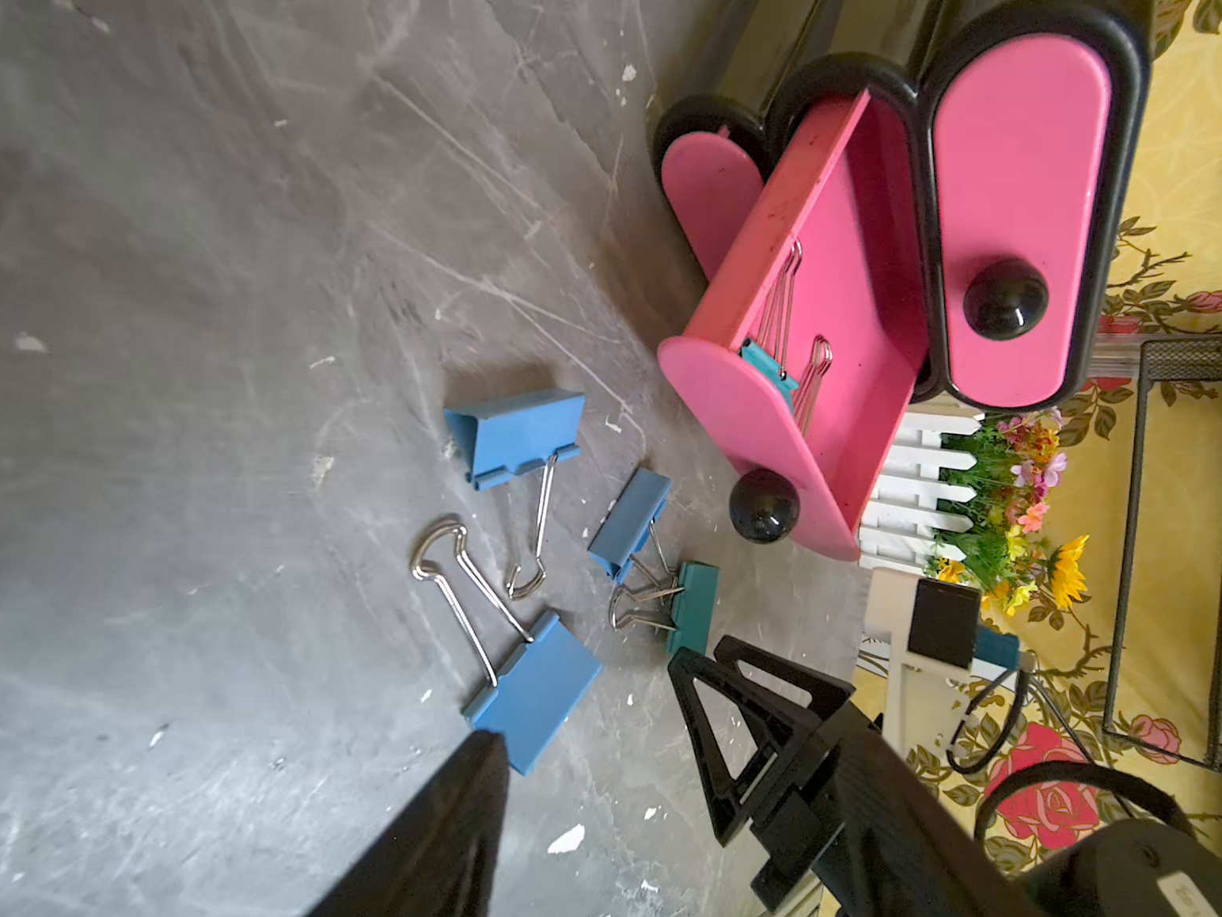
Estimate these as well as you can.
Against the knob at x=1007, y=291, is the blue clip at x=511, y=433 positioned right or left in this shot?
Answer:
Left.
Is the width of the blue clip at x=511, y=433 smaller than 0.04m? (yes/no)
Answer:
Yes.
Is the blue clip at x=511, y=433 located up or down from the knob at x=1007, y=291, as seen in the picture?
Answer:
Down.
